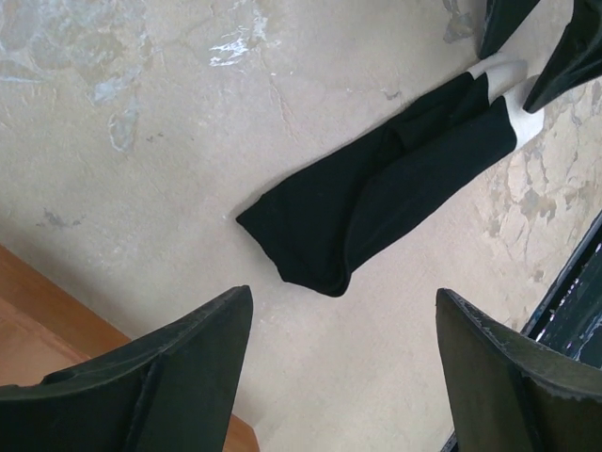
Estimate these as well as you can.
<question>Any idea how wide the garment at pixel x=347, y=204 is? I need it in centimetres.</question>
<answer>7.8 cm or so.</answer>
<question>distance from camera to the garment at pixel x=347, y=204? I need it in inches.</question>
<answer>Roughly 11.5 in from the viewpoint.</answer>
